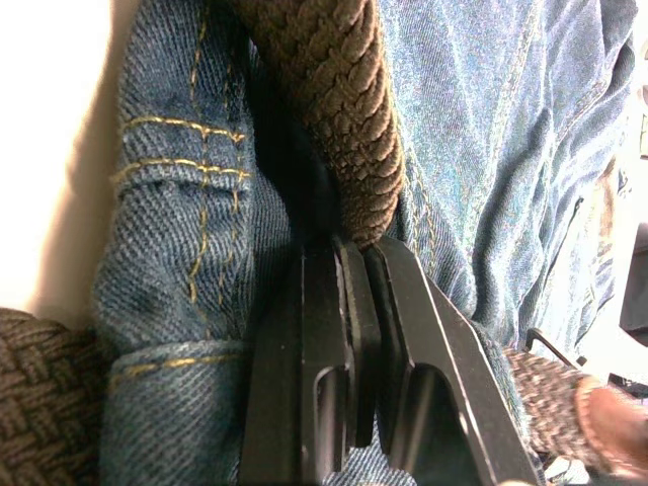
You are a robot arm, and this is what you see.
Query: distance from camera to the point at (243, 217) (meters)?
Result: 0.069
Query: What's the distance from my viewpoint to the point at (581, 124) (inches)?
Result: 11.0
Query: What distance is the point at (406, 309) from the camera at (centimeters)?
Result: 6.3
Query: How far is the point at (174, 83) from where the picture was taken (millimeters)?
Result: 64
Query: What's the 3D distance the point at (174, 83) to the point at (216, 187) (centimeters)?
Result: 1.8
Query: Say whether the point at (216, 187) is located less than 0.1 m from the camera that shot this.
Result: yes
